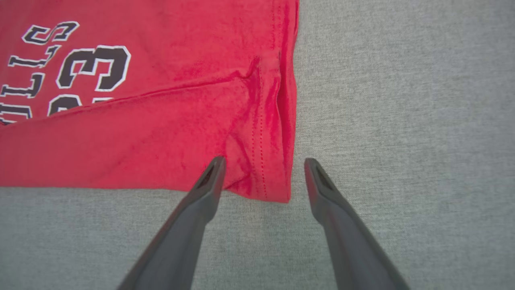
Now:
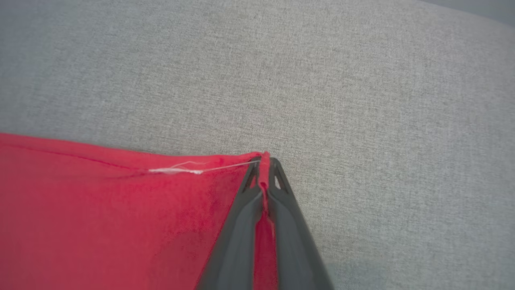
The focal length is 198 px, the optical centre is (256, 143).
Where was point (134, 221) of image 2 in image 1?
[191, 41]
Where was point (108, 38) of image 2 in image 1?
out of view
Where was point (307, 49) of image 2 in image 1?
out of view
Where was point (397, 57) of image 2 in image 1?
out of view
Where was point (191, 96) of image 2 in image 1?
out of view
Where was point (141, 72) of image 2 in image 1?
out of view
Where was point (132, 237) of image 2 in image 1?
[191, 51]
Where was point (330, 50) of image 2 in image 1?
out of view
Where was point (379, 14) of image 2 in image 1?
out of view
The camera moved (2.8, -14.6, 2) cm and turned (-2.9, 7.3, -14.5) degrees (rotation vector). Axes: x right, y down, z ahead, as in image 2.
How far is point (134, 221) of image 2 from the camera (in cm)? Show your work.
In image 1: (191, 41)
Lens distortion: small
Without the rotation = (191, 41) rotated by (2.9, -7.3, 14.5) degrees = (191, 6)
Disparity in y = 6 - 221 = -215 px
Pixels from centre = 6 - 143 = -137 px
Depth = (focal length * move down - pixels from centre * move ahead) / disparity = (198 * (-14.6) - (-137) * 2) / (-215) = (-2890.8 - (-274)) / (-215) = -2616.8 / (-215) = 12.2 cm
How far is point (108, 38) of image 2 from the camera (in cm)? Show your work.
In image 1: out of view, so can't triangulate
Depth: about 14.7 cm
